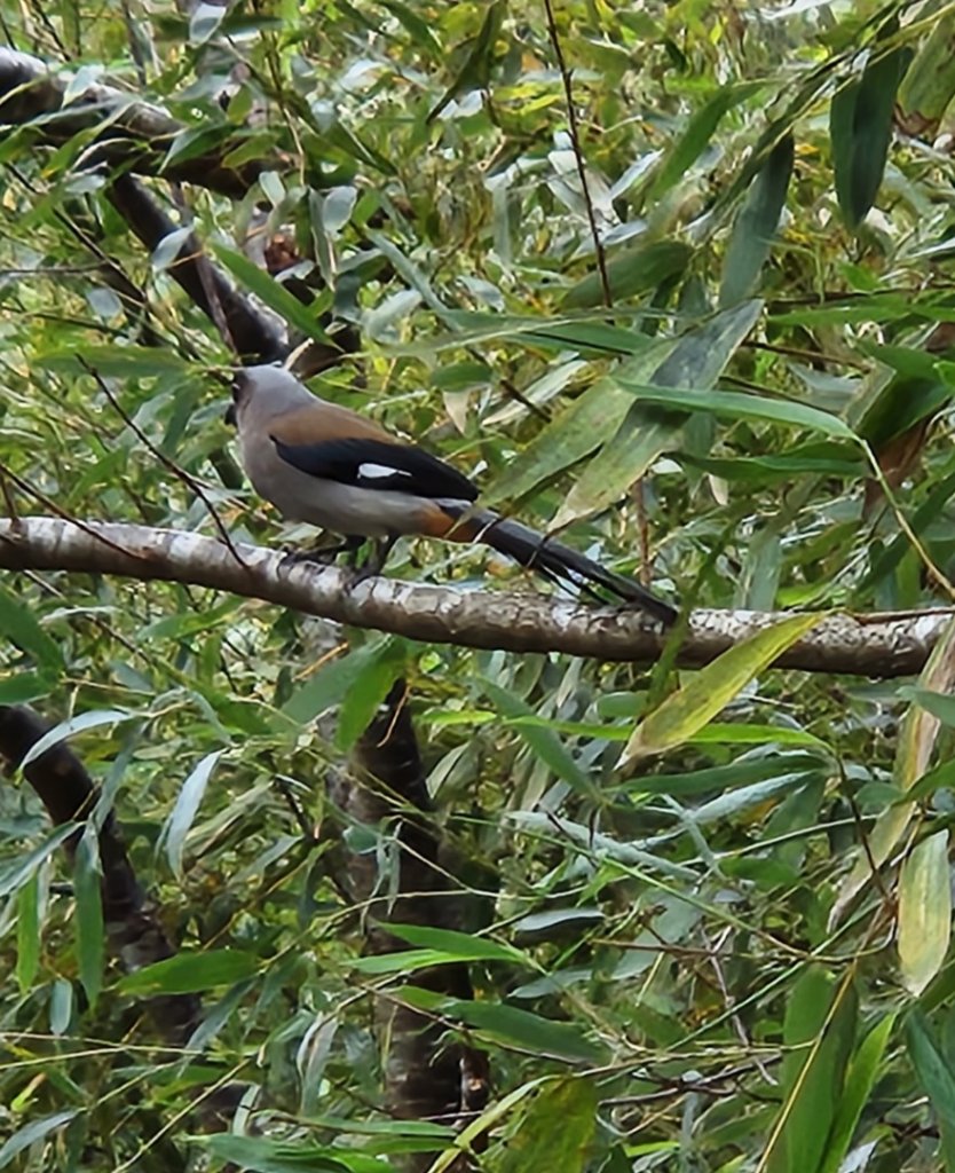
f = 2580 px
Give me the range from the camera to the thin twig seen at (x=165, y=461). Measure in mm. 1727 mm
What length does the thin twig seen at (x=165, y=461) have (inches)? 7.1 in
